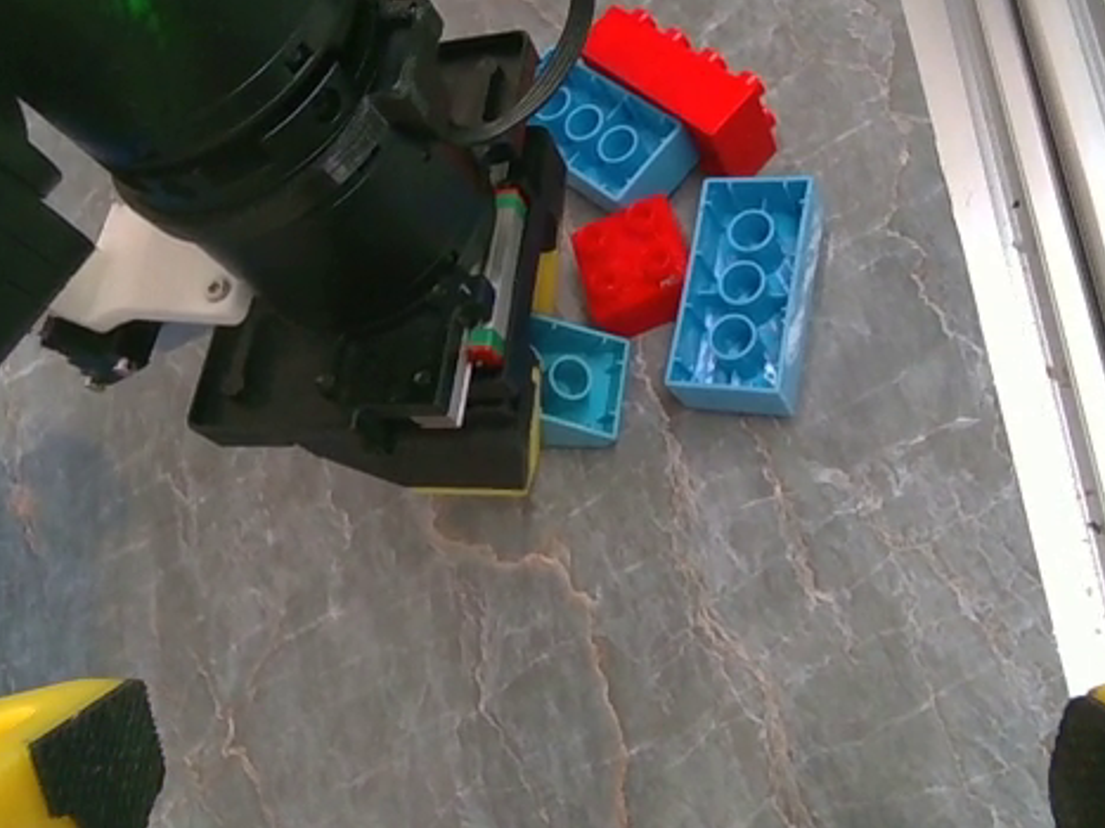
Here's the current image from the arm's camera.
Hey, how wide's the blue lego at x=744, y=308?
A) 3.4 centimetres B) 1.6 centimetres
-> A) 3.4 centimetres
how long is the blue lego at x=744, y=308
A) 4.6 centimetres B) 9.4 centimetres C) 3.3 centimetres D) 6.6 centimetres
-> D) 6.6 centimetres
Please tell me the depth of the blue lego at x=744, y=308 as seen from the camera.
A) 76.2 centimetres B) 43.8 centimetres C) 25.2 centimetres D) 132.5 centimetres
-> C) 25.2 centimetres
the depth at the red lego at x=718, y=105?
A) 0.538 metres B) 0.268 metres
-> B) 0.268 metres
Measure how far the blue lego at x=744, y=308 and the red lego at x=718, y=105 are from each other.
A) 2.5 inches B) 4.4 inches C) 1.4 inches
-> A) 2.5 inches
